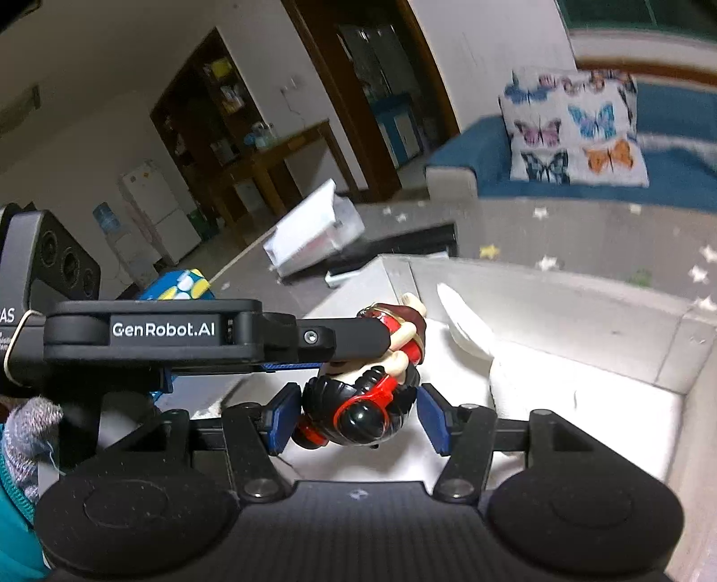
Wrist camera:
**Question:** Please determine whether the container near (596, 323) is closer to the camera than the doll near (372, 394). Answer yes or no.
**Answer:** No

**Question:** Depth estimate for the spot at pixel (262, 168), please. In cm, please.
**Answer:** Roughly 189.6 centimetres.

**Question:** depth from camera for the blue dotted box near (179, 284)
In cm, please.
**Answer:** Around 40.2 centimetres.

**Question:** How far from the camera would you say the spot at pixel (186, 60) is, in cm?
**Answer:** The camera is 243.0 centimetres from the spot at pixel (186, 60).

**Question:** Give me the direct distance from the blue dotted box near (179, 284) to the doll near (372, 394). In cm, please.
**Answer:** Straight line: 37.7 centimetres.

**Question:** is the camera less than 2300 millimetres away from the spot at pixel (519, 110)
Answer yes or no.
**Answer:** Yes

